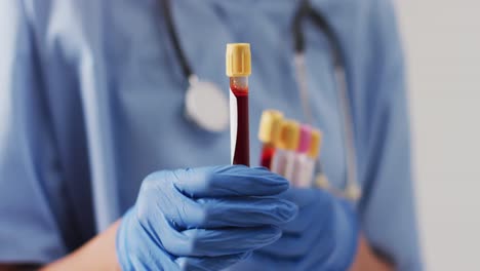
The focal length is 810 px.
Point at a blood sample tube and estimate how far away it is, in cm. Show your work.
Pixel: (239, 101)
Edge pixels: (238, 43), (240, 163)
Size in the image = √((240 - 238)² + (163 - 43)²) = 120 px
True size ≈ 7.6 cm
Depth = focal length × true size / size in the image = 810 × 7.6 / 120 = 51.3 cm
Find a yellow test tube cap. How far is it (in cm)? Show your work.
Pixel: (238, 60)
Edge pixels: (237, 76), (238, 43)
Size in the image = √((238 - 237)² + (76 - 43)²) = 33 px
True size ≈ 2.0 cm
Depth = focal length × true size / size in the image = 810 × 2.0 / 33 = 49.1 cm
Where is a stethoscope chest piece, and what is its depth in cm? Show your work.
Pixel: (206, 106)
Edge pixels: (191, 80), (223, 130)
Size in the image = √((223 - 191)² + (130 - 80)²) = 59 px
True size ≈ 5.3 cm
Depth = focal length × true size / size in the image = 810 × 5.3 / 59 = 72.8 cm
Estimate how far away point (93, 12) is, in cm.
69.7
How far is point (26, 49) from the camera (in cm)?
66.7
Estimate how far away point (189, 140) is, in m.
0.73
